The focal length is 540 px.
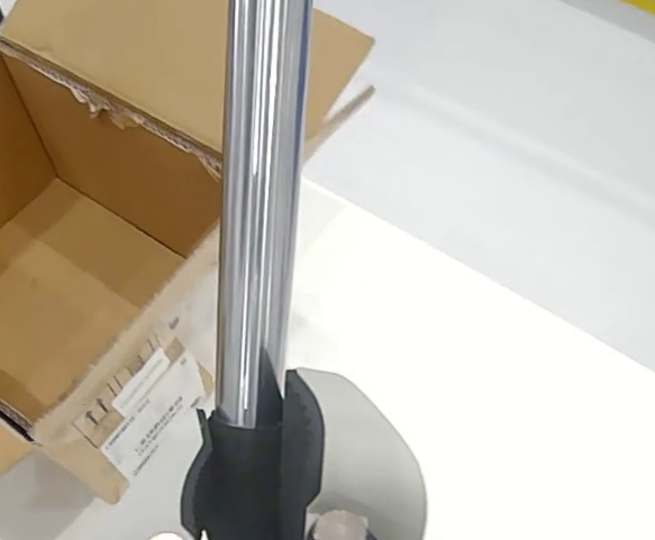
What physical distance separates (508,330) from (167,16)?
393 millimetres

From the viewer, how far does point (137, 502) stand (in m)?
0.087

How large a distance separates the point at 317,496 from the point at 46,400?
44.2 cm

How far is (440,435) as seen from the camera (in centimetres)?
45.9

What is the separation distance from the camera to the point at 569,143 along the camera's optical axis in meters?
1.627

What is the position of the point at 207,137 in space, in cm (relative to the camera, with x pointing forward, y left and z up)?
(41.6, 8.8, 9.3)

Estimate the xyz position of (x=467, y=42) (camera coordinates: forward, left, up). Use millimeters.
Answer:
(1841, -424, 677)

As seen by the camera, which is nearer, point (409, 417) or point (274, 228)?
point (274, 228)

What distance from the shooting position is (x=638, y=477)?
45.0 centimetres

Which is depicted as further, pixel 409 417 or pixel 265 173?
pixel 409 417

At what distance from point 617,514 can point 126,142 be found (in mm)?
506

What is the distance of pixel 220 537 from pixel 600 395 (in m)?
0.466

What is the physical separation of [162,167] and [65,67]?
0.369ft

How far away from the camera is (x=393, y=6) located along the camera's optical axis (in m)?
1.920

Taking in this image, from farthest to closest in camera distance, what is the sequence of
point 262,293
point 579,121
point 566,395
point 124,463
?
point 579,121 > point 566,395 > point 124,463 > point 262,293

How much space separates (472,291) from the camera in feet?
1.787

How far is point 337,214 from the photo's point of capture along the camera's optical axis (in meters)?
0.588

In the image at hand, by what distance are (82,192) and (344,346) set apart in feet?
1.073

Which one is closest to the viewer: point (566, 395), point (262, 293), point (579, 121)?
point (262, 293)

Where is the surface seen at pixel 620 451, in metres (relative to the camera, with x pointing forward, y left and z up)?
(0.462, -0.251, -0.156)

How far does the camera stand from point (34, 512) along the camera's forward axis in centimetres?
40.2

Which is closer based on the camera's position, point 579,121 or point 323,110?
point 323,110

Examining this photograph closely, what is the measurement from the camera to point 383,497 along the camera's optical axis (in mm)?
85
